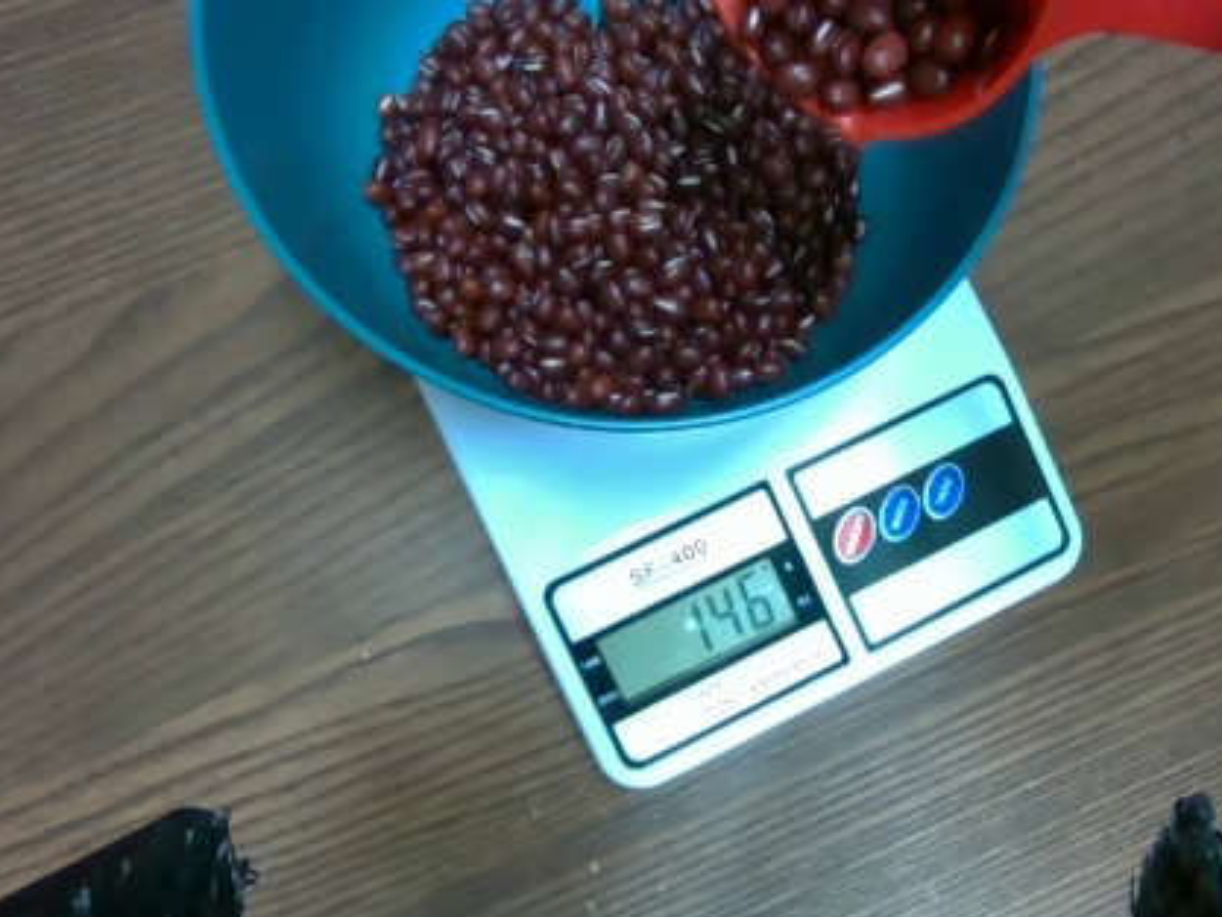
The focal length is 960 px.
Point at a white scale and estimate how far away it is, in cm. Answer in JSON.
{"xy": [742, 558], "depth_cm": 26.0}
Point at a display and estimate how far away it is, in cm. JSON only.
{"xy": [710, 625], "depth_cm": 26.1}
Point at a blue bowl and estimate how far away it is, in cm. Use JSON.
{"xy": [300, 60], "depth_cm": 21.1}
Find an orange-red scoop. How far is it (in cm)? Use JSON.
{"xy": [918, 121], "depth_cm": 15.2}
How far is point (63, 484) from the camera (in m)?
0.266
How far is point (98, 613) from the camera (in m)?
0.263
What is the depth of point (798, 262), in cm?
23.7
